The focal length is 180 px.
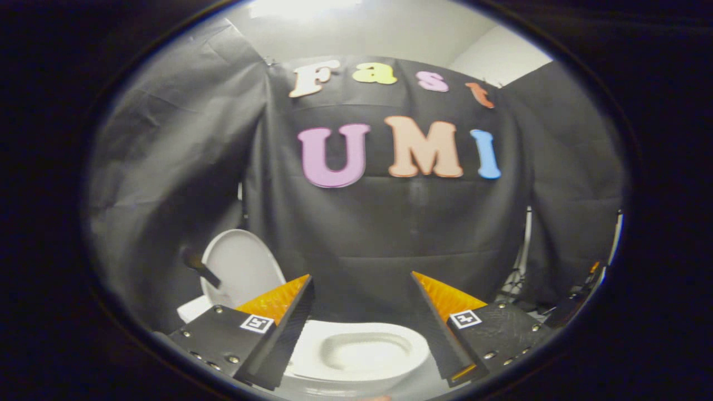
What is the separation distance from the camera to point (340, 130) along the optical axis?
775 mm

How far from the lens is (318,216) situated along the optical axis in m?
0.772

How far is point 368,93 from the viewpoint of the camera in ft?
2.578

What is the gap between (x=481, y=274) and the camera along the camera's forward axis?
2.344 ft

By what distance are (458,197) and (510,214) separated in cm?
36.4

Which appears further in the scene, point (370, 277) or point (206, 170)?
point (370, 277)

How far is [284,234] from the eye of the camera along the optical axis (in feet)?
2.507

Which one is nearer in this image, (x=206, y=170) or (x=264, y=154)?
(x=206, y=170)

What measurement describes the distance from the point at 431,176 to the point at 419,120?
331mm

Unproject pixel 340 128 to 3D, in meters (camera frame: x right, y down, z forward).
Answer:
(-0.092, -0.426, 0.775)

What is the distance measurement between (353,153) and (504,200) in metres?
0.813

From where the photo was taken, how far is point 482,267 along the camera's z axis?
717 millimetres

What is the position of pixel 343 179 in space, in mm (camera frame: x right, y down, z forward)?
(-73, -140, 775)

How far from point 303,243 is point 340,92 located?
90.5 cm

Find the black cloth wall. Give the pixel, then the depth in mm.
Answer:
(390, 234), 750 mm

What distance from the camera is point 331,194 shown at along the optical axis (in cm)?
77.8

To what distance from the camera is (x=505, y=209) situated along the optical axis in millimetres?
733
